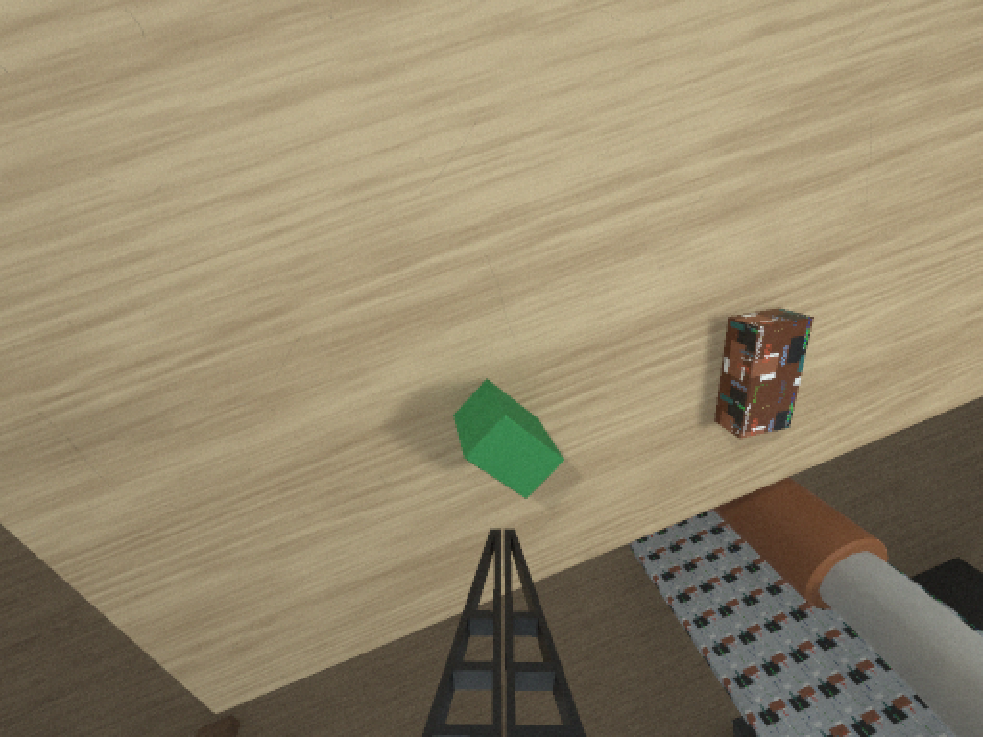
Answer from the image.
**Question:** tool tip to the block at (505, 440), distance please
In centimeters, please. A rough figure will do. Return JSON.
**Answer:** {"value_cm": 9}

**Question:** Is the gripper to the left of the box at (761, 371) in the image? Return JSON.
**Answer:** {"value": true}

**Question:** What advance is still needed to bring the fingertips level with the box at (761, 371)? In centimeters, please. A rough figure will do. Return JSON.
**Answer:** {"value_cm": 15}

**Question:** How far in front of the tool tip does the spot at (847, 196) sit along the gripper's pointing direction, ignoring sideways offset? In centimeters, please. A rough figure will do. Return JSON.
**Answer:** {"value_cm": 20}

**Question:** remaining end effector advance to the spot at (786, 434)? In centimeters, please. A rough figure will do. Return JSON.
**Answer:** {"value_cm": 18}

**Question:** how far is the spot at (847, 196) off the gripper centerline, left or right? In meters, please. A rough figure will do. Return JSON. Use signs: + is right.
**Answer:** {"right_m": 0.22}

